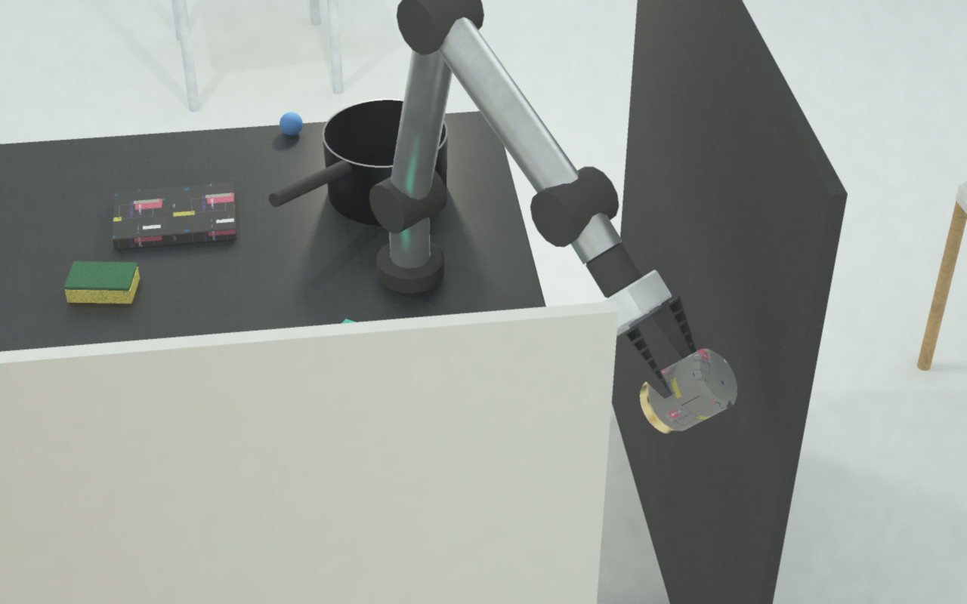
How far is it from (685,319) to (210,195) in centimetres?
86.8

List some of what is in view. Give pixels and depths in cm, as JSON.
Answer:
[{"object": "sponge", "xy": [102, 282], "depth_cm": 232.2}, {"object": "jar", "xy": [691, 392], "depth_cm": 195.7}]

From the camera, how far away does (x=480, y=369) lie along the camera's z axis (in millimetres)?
1855

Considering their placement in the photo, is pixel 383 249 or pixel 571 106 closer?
pixel 383 249

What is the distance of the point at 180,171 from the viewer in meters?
2.606

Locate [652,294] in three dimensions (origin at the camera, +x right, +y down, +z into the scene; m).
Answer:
(0.216, -0.009, 1.997)

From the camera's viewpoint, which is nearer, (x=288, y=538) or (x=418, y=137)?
(x=288, y=538)

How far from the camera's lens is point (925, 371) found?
10.815 ft

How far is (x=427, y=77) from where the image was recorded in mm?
2089

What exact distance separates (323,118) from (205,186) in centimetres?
154.2

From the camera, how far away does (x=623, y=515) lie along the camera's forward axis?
2.973 meters

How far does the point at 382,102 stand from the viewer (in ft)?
8.423

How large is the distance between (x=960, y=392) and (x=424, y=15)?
5.672ft

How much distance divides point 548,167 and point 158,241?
2.445ft

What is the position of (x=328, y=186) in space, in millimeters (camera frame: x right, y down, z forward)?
(-251, -186, 2524)

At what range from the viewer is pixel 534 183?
201.1 cm

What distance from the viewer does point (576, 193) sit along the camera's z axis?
1.981 m

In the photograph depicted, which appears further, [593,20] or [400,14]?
[593,20]
